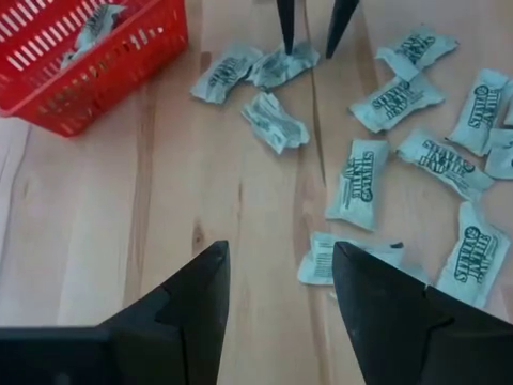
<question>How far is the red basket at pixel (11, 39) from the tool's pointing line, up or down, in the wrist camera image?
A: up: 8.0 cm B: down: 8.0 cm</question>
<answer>A: up: 8.0 cm</answer>
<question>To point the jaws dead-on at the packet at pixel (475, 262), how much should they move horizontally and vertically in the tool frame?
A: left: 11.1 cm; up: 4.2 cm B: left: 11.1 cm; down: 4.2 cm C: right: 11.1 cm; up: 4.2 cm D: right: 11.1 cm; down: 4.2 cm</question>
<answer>D: right: 11.1 cm; down: 4.2 cm</answer>
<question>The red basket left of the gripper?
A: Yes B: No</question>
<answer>A: Yes</answer>
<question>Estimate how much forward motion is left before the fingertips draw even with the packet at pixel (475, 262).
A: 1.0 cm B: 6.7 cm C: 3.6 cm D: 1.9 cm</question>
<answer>B: 6.7 cm</answer>
